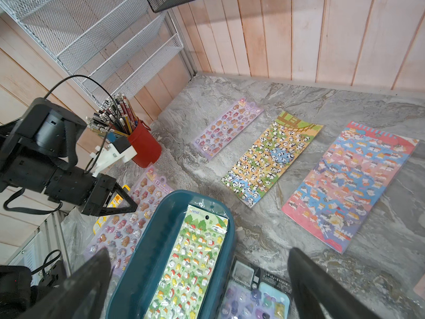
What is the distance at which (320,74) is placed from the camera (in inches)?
18.94

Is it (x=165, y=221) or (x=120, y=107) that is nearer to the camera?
(x=165, y=221)

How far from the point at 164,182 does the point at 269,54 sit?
0.461m

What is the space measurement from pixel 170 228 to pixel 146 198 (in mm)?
134

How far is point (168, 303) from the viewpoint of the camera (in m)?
0.313

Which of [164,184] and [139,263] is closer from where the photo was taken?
[139,263]

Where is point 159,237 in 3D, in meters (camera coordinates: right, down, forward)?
(-0.111, 0.150, 0.362)

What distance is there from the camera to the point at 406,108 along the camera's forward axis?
1.156 feet

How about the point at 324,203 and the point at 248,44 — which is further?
the point at 248,44

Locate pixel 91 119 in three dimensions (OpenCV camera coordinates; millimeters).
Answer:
(-313, -97, 438)

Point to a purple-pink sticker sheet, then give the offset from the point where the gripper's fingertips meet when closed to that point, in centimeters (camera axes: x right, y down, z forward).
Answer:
[126, 229], offset (-21.2, 11.6, 34.5)

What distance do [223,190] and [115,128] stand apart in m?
0.307

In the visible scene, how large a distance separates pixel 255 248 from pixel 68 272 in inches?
18.52

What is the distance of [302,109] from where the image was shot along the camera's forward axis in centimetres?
44.0

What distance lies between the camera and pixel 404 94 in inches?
14.50

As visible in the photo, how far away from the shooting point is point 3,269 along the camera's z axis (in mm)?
296

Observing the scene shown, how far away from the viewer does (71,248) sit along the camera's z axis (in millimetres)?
476

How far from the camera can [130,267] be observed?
0.315 meters
